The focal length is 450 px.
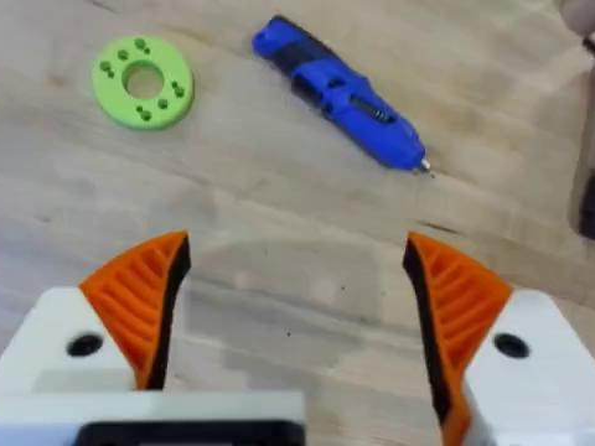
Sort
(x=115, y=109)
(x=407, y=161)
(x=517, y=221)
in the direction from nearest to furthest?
(x=115, y=109) < (x=407, y=161) < (x=517, y=221)

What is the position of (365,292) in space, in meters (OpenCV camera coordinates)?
(0.072, 0.075, 0.491)

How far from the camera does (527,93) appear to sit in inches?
21.84

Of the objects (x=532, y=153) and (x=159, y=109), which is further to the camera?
(x=532, y=153)

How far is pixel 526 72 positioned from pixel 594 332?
1.067ft

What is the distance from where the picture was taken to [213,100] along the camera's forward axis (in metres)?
0.468

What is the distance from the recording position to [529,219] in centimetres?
54.3

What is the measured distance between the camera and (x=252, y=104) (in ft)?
1.564

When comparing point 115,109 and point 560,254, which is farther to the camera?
point 560,254

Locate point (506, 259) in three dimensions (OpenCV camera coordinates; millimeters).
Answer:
(242, 42, 533)

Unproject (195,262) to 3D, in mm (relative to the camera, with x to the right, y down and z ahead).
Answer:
(-103, 39, 453)

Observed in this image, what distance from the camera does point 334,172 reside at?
19.38 inches

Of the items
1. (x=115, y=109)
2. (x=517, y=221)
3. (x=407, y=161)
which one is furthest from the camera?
(x=517, y=221)

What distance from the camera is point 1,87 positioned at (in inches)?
16.65

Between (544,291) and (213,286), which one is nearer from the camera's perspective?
(213,286)

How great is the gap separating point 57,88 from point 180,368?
0.299 m

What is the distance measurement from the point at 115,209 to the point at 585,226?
1.749ft

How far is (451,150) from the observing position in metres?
0.526

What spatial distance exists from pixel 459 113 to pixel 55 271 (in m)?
0.466

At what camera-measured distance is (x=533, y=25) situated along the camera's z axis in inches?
22.22

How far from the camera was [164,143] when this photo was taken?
0.454 m

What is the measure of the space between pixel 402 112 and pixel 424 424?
346 millimetres

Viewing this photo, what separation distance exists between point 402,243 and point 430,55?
22.4 cm
